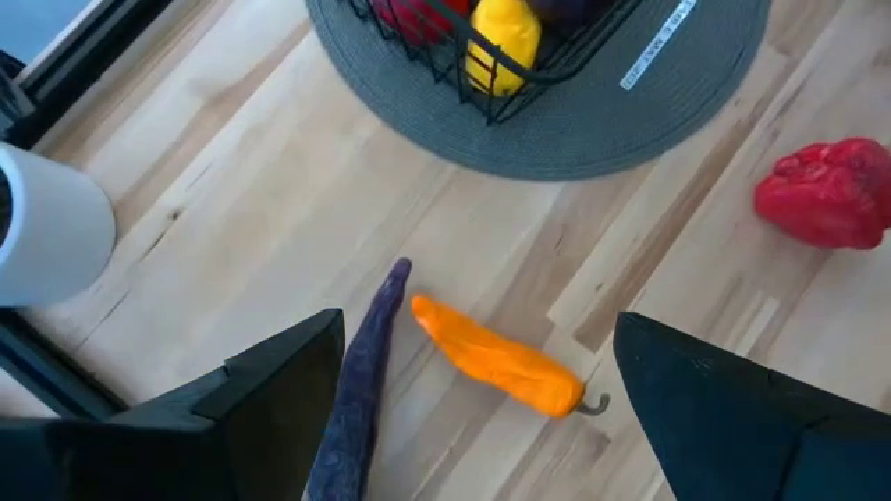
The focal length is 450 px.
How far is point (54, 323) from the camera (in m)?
0.302
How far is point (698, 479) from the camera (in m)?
0.079
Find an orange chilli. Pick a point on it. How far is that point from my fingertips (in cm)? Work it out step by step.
Where the fingertips would meet: at (490, 333), depth: about 11.0 cm
Orange chilli: at (496, 356), depth: about 28.7 cm
Forward = object depth - fingertip depth = 28.7 - 11.0 = 17.7 cm
Right of the fingertips: about 2.0 cm
Down from the fingertips: about 4.6 cm
Total distance = sqrt(forward^2 + right^2 + down^2) = sqrt(17.7^2 + 2.0^2 + 4.6^2) = 18.4 cm
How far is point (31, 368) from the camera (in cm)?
29.1
